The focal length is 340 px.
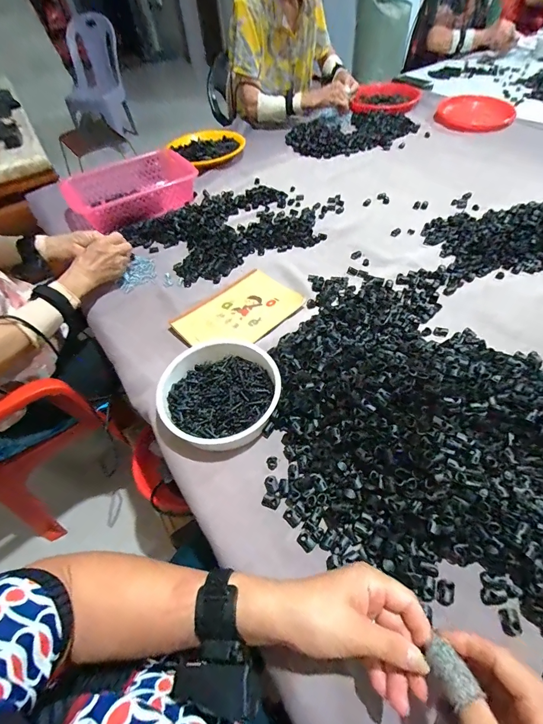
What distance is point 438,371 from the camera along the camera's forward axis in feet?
1.404

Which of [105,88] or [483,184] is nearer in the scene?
[483,184]

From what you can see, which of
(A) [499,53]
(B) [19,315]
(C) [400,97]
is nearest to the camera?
(B) [19,315]

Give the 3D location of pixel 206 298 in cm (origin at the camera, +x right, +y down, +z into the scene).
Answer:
(-12.5, -12.2, 66.0)

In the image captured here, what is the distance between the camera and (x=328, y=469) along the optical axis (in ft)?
1.336

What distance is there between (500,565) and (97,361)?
2.449ft

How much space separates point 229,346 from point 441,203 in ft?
2.118

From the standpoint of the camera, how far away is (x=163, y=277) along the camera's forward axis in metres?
0.707

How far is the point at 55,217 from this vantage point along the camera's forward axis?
967 mm

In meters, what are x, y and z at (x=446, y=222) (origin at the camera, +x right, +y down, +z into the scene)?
(0.381, -0.304, 0.744)

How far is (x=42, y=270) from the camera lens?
2.366 ft

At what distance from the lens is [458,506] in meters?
0.364

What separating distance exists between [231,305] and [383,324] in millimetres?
270

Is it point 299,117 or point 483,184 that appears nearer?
point 483,184

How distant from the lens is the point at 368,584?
28.5 centimetres

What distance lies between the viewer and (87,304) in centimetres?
66.6

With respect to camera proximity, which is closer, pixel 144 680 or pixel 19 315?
pixel 144 680

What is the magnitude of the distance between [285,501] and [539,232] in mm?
684

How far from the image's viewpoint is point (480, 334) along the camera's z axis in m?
0.544

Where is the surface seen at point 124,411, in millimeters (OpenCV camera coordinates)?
(-321, 109, 745)

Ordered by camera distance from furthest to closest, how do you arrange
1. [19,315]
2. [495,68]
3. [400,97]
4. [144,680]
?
[495,68] → [400,97] → [19,315] → [144,680]

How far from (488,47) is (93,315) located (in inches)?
81.05

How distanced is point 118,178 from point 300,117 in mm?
642
